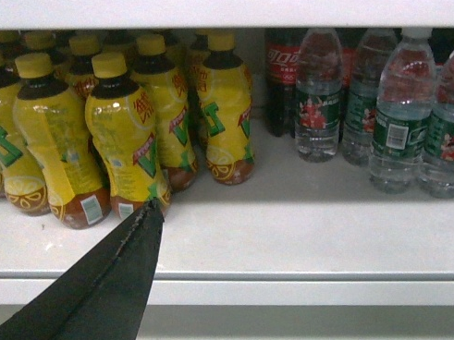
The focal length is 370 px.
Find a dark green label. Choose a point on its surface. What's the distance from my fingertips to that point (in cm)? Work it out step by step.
Where the fingertips would meet: at (309, 218), depth ≈ 10.0 cm
Dark green label: at (398, 138), depth ≈ 44.7 cm
Forward = object depth - fingertip depth = 44.7 - 10.0 = 34.7 cm
Right of the fingertips ≈ 13.7 cm
Down from the fingertips ≈ -1.9 cm
Distance = √(forward² + right² + down²) = √(34.7² + 13.7² + (-1.9)²) = 37.4 cm
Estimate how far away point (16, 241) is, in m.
0.427
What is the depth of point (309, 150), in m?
0.549
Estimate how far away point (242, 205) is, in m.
0.479
